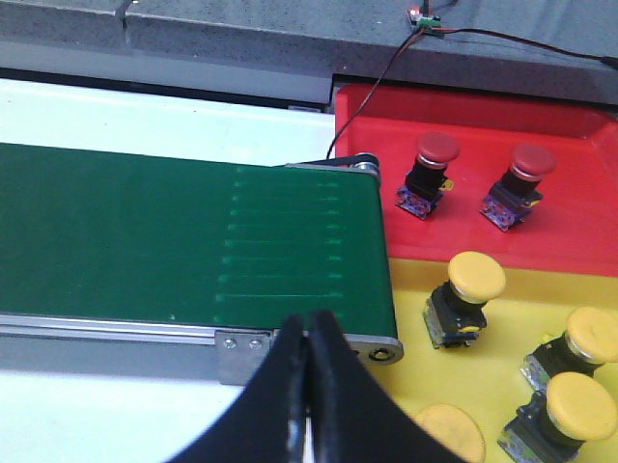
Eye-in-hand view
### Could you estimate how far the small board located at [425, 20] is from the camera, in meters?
About 0.503 meters.

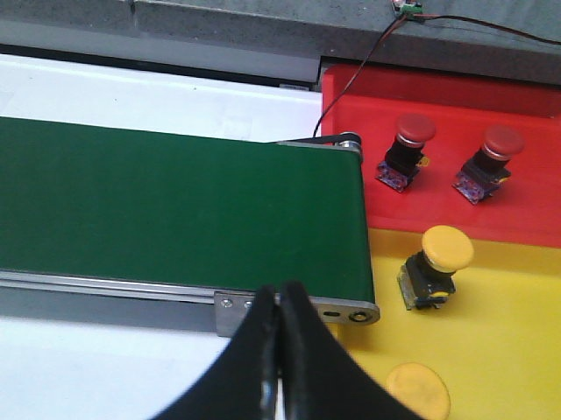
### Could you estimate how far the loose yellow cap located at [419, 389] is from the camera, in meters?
About 0.252 meters.

